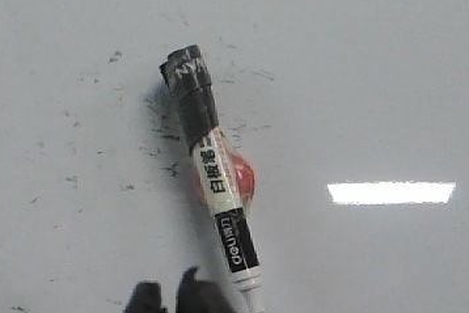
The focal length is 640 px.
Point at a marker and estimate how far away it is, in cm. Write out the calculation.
Position in the image: (186, 76)
Endpoints: (177, 50), (261, 298)
Apparent span = √((261 - 177)² + (298 - 50)²) = 262 px
True span ≈ 12.1 cm
Depth = focal length × true span / apparent span = 640 × 12.1 / 262 = 29.6 cm
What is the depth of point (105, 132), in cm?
32.6
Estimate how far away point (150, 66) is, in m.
0.329
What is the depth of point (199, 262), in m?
0.320
